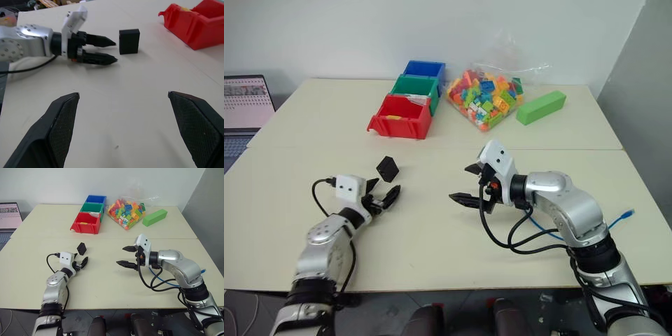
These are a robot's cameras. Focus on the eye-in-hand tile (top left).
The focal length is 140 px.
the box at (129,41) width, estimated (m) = 0.046
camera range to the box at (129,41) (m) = 0.319
